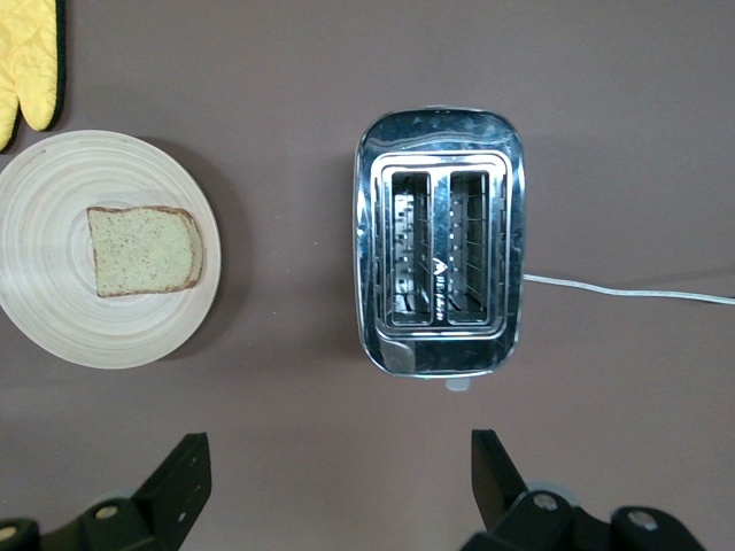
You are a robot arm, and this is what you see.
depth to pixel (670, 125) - 552 millimeters
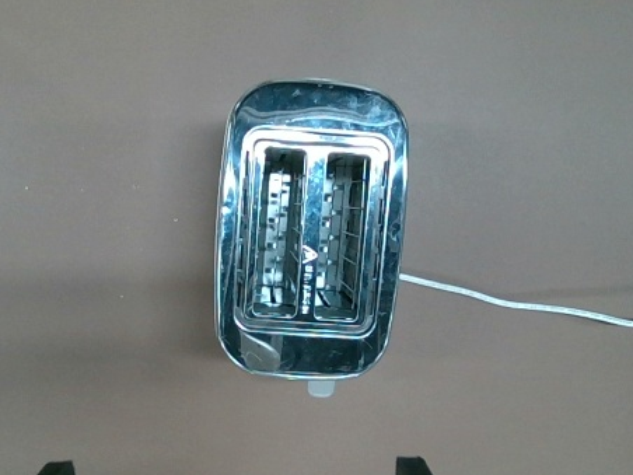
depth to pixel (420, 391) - 657 millimeters
